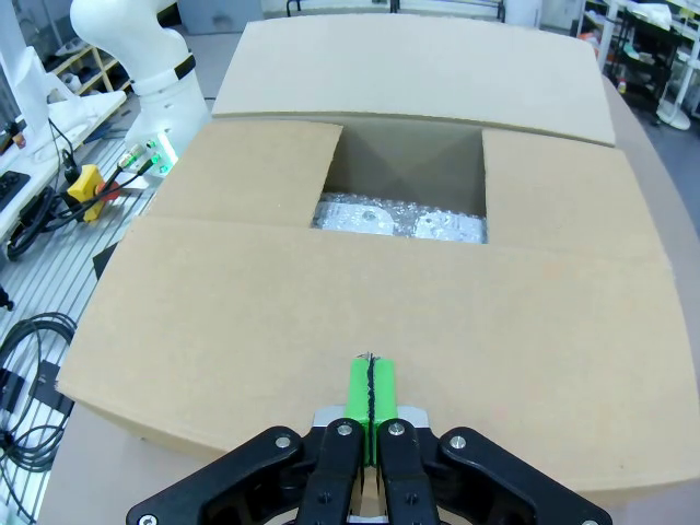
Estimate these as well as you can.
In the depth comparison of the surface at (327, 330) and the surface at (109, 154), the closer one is the surface at (327, 330).
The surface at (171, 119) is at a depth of 59cm.
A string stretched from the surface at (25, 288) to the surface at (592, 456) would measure 81cm.
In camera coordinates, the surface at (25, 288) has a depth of 55cm.
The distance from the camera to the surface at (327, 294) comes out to 19cm.
